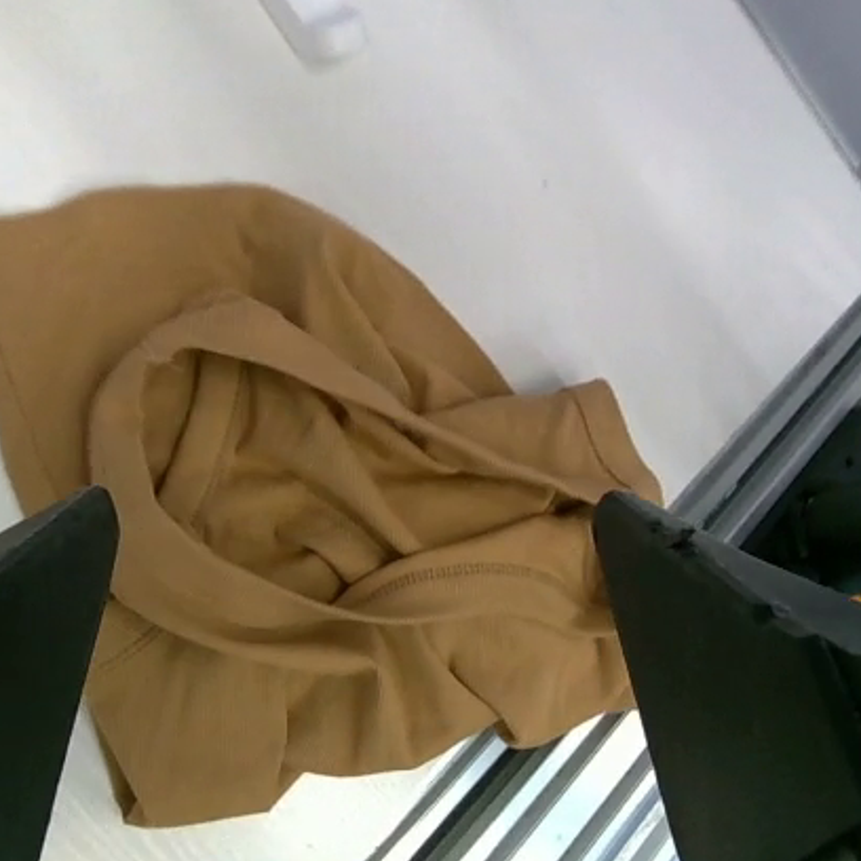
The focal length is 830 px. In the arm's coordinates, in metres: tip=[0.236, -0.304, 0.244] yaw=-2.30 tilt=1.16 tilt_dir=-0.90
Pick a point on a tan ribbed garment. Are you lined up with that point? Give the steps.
Tan ribbed garment: pixel (357, 583)
Going straight down, the gripper lands at: (182, 571)
Error right in the image ≈ 0.078 m
Error up in the image ≈ -0.002 m
Image right, in the arm's axes = (cos(yaw), sin(yaw)) = (cos(-2.30), sin(-2.30)) = (-0.666, -0.746)
Image up, in the arm's axes = (-sin(yaw), cos(yaw)) = (0.746, -0.666)
Move = error right * image right + error up * image up = 0.078 * (-0.666, -0.746) + (-0.002) * (0.746, -0.666) = (-0.053, -0.057) m
New position = tip + move = (0.236, -0.304) + (-0.053, -0.057) = (0.183, -0.361) m
Distance to move = sqrt((-0.053)^2 + (-0.057)^2) = 0.078 m
Lined up (within 0.02 m)? 0.078 >= 0.02, so no
